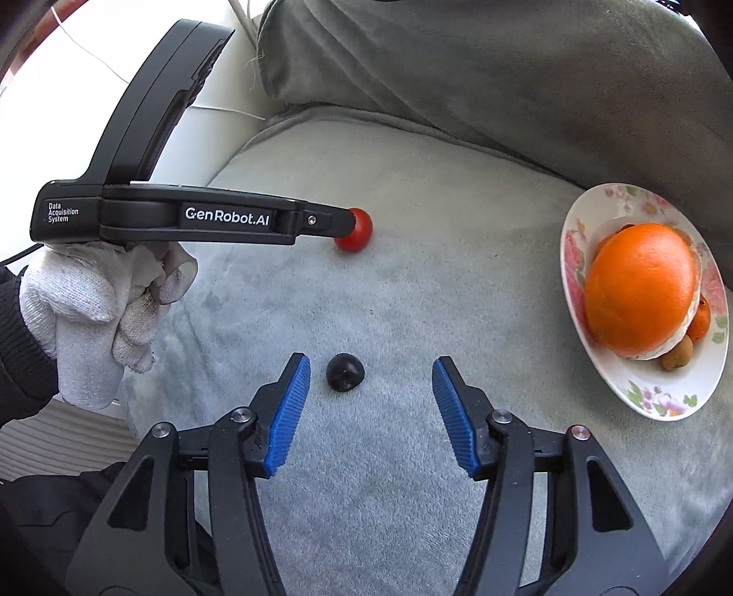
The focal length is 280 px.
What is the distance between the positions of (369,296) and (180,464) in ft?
0.52

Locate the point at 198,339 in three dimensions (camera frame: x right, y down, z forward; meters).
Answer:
(-0.152, 0.044, 0.218)

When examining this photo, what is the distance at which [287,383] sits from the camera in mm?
94

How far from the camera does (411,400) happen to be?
0.515ft

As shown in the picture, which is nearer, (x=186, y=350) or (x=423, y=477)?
(x=423, y=477)

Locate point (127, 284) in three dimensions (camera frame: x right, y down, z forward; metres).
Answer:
(-0.112, -0.003, 0.096)

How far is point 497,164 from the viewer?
222 mm

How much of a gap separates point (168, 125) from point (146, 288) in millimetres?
81

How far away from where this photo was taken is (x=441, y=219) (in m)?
0.21

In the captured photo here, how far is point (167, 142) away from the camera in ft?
0.90

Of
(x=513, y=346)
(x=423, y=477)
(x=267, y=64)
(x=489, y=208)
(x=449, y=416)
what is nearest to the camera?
(x=449, y=416)

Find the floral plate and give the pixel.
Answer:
[642, 394]

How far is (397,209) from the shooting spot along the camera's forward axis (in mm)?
226

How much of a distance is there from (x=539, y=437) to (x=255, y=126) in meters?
0.48

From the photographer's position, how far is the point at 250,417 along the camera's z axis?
7.1cm

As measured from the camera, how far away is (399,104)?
257mm

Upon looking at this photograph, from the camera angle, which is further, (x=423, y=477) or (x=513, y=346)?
(x=513, y=346)

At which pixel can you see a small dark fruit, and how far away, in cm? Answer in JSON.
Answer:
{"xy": [345, 372], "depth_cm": 16.1}

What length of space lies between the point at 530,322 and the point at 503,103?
0.575 feet
